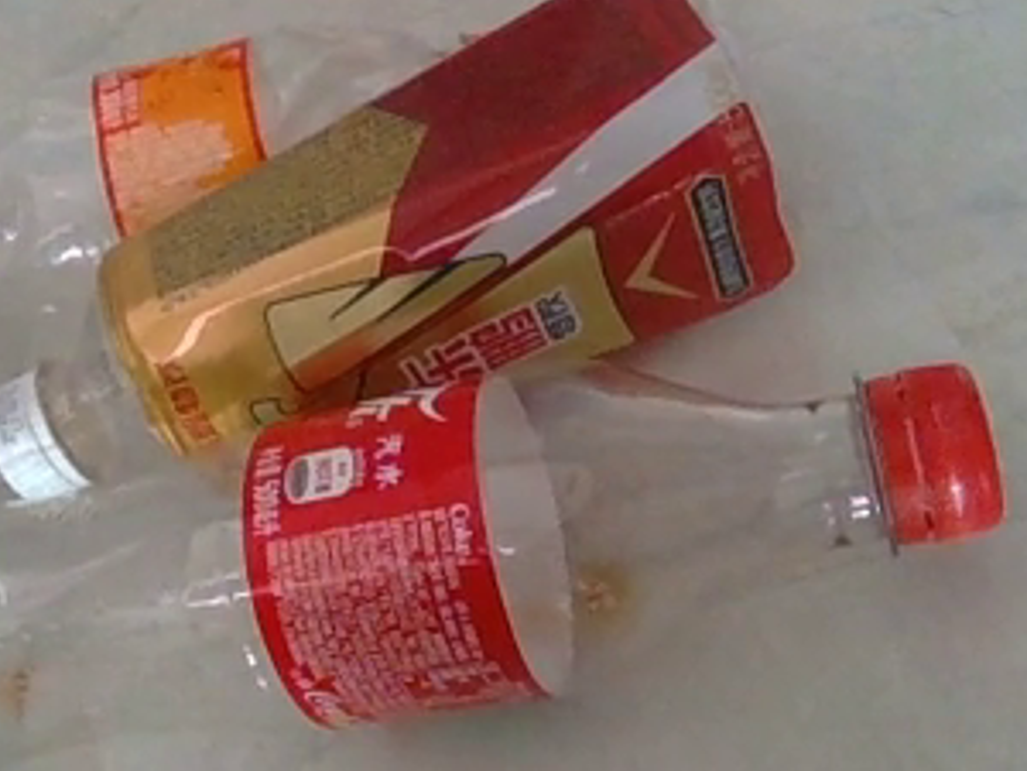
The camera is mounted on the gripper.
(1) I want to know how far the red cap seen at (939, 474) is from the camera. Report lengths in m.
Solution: 0.219 metres
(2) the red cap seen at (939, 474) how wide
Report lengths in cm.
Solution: 1.9 centimetres
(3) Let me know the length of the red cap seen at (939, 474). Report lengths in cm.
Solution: 3.0 centimetres
